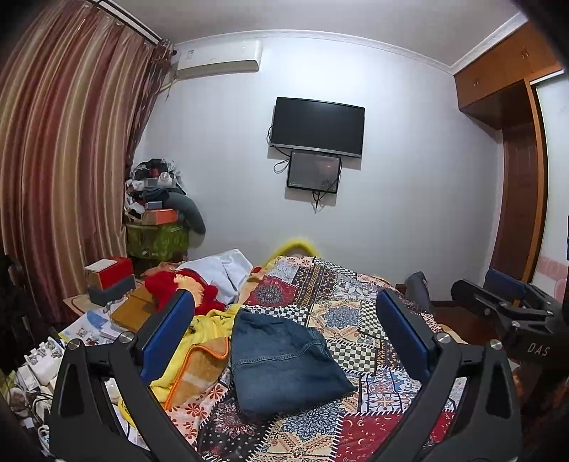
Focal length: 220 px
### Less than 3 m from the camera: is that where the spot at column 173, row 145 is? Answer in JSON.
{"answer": true}

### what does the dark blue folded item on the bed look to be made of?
denim

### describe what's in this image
A bedroom with robot arms reaching over a bed covered in a patterned spread and clothes, with a wall-mounted TV, an AC unit and tall curtains behind.

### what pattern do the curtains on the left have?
vertical stripes

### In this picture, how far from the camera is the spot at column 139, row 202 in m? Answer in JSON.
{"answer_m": 1.49}

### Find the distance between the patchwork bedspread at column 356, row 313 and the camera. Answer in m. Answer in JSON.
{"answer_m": 0.67}

